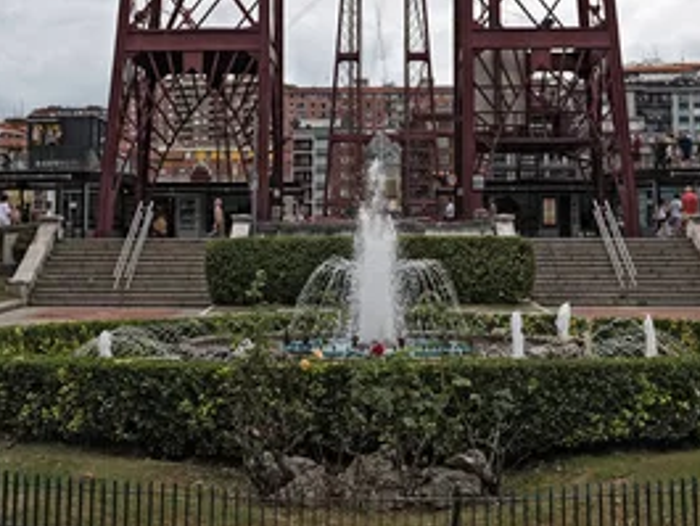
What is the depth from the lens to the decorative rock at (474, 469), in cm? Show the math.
Opposite edges: (451, 457), (497, 490)
Actual size across the line of sight ≈ 42.1 cm
Size in pixels = √((497 - 451)² + (490 - 457)²) = 57 px
Focal length ≈ 1260 px
Depth = focal length × actual size / size in pixels = 1260 × 42.1 / 57 = 930.6 cm
